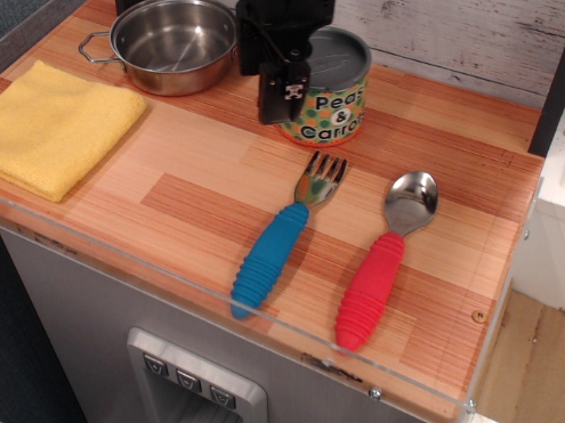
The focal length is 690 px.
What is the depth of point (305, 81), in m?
0.417
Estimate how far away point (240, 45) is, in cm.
47.4
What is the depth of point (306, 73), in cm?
41.3
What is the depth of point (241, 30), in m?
0.466
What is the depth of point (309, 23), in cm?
42.1
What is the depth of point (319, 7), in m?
0.418
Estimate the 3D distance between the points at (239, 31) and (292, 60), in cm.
8.8
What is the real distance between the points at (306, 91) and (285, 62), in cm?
2.5
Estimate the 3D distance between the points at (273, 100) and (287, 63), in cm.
2.6
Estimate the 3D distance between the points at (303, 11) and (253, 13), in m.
0.031
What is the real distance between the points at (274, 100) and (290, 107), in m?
0.013
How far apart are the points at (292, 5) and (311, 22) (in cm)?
1.7
